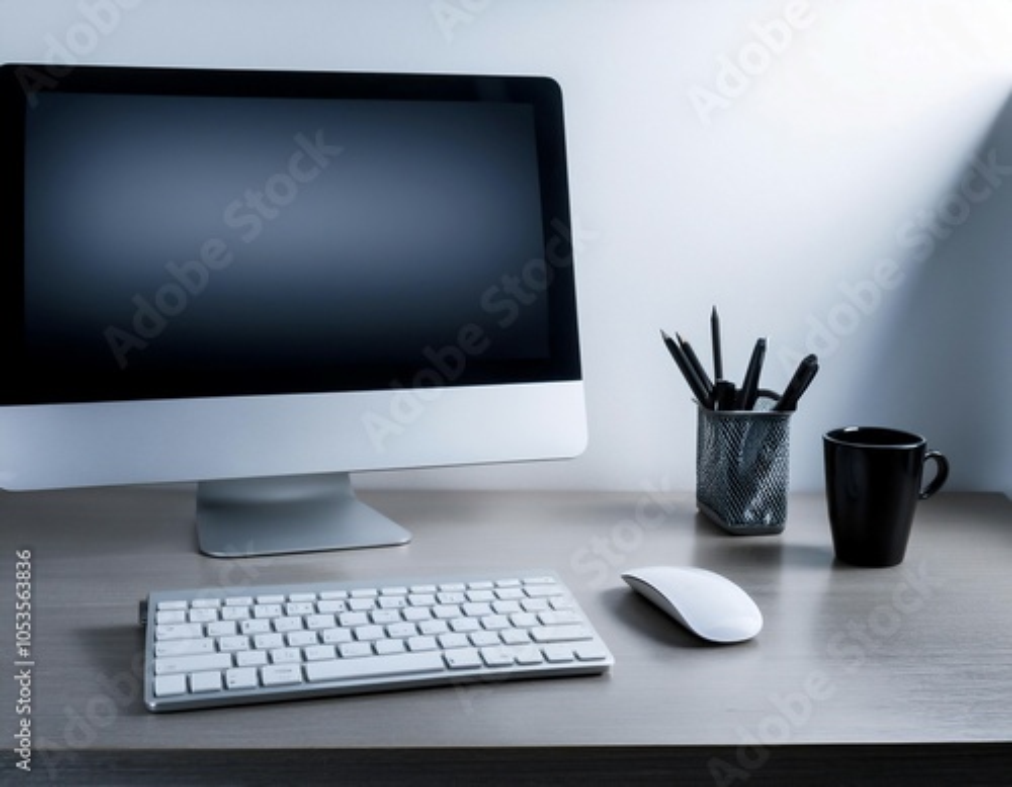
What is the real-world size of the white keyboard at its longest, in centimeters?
28 centimeters
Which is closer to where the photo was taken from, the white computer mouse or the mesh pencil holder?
the white computer mouse
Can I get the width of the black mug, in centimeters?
8 centimeters
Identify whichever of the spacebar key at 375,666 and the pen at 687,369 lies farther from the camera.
the pen
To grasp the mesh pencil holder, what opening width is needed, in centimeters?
7 centimeters
